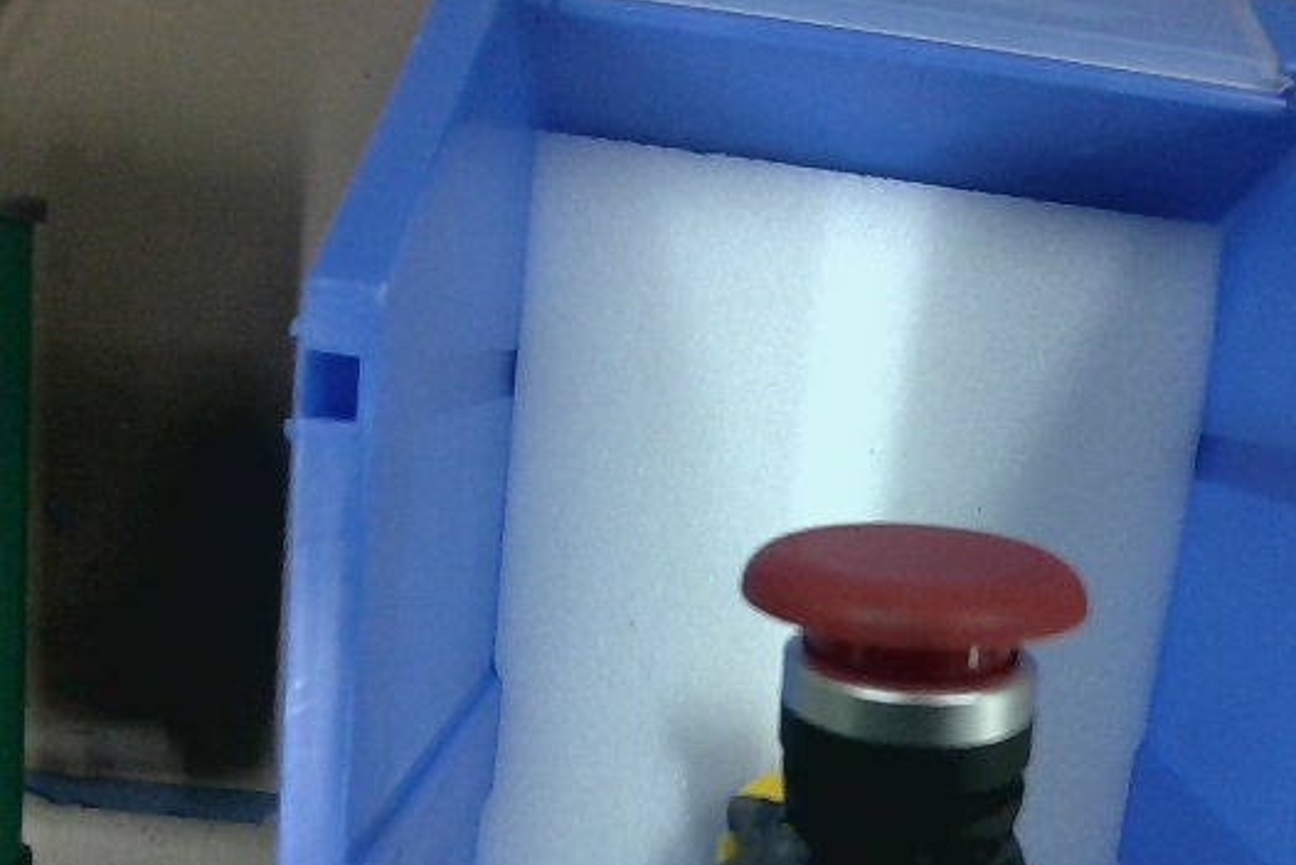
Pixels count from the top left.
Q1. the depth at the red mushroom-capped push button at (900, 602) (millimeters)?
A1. 128mm

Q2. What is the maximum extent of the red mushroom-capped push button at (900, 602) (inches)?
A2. 1.5in

